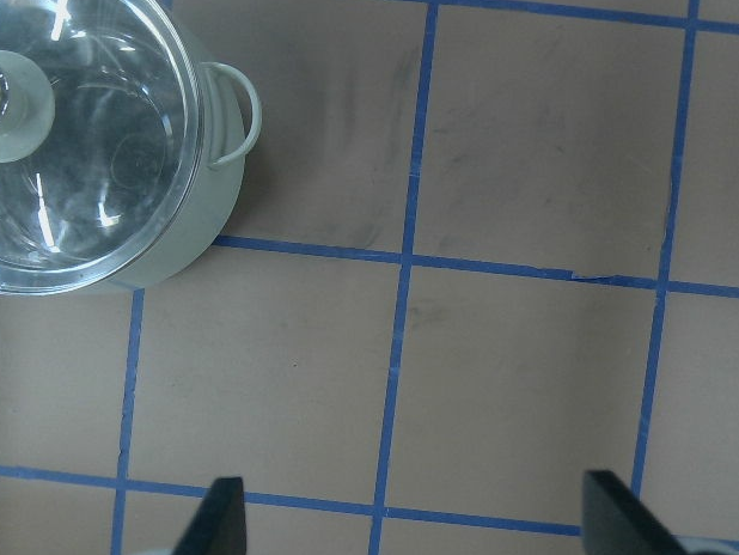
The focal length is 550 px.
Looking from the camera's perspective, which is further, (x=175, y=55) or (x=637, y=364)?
(x=637, y=364)

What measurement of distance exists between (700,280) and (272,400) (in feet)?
1.365

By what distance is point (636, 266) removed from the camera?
20.18 inches

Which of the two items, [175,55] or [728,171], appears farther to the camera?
[728,171]

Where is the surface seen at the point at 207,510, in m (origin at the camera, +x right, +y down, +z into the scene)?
(-0.037, 0.053, 0.125)

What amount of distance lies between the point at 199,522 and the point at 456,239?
42.0cm

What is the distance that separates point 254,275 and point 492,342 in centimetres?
23.1

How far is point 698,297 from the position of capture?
51.3cm

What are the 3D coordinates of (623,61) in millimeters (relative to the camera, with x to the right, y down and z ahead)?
(233, -198, 504)

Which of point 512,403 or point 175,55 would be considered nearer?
point 175,55

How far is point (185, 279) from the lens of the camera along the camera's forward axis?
0.517 m

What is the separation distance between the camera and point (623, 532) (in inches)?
4.77

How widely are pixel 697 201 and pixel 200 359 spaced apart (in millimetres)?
487

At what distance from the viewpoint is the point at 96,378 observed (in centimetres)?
52.3

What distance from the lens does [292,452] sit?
0.524 meters

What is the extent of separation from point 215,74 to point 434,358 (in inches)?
12.04

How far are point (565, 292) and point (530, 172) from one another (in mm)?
116

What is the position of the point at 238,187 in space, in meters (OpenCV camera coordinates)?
(-0.114, -0.079, 0.483)

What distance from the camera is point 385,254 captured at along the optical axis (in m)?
0.515

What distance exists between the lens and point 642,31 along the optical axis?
50.2cm

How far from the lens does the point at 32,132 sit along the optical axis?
1.143 ft
